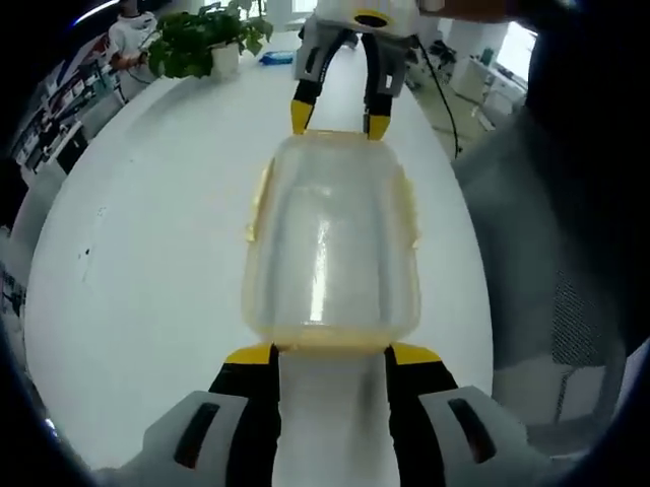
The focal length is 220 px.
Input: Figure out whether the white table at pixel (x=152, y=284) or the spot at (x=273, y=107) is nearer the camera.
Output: white table at pixel (x=152, y=284)
